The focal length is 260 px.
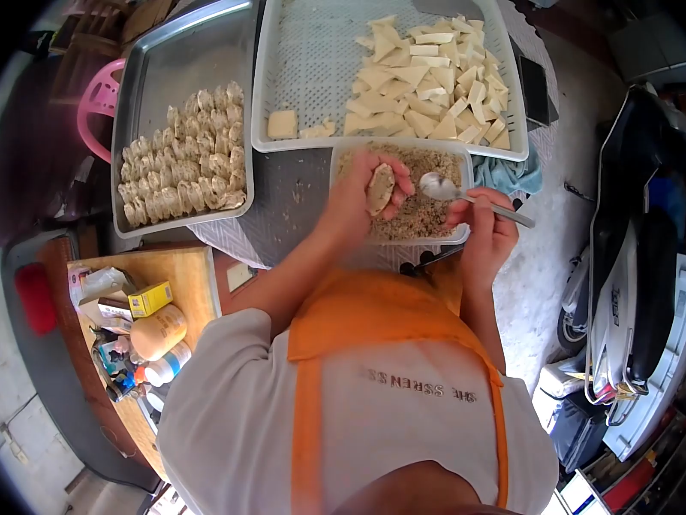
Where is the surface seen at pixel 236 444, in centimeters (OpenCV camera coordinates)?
(-6.9, 11.7, 12.6)

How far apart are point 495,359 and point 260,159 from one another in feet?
1.645

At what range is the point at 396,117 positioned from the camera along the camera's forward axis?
36.9cm

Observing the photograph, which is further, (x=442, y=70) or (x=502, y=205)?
(x=442, y=70)

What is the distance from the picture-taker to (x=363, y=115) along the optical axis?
0.370m

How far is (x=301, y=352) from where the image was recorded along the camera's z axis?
20.5cm

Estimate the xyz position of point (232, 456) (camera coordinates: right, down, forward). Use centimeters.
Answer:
(-7.1, 12.2, 11.8)

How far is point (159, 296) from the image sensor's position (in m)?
0.538

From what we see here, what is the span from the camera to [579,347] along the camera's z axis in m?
0.846

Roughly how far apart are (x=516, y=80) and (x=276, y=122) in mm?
442

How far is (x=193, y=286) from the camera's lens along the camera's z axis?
59.8 centimetres

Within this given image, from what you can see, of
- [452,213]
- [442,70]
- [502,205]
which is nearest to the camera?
[502,205]

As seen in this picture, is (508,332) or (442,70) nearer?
(442,70)

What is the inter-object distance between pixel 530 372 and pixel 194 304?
5.945 ft

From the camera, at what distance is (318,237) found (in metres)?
0.296

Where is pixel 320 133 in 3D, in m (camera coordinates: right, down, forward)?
(-0.037, -0.192, 0.377)

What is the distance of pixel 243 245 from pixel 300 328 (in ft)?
0.849

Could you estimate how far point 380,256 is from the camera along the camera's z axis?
17.20 inches

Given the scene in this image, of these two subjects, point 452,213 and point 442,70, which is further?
point 442,70

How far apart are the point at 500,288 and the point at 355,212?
4.053 ft

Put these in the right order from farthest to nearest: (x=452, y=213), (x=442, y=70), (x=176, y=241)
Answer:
1. (x=176, y=241)
2. (x=442, y=70)
3. (x=452, y=213)

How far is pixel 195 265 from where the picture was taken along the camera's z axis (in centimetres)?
59.0

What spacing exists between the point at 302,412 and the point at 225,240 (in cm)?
36.1
